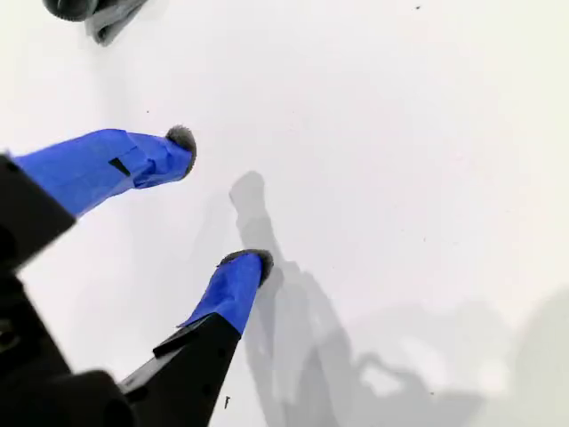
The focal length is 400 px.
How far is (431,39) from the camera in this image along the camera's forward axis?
125mm

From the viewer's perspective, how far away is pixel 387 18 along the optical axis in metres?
0.133

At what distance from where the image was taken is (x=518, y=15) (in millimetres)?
110

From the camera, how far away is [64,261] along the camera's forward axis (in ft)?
0.724

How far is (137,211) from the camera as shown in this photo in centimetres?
19.3

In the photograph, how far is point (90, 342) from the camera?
213 mm

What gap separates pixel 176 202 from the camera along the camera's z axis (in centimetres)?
18.3

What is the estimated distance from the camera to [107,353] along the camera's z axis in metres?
0.207
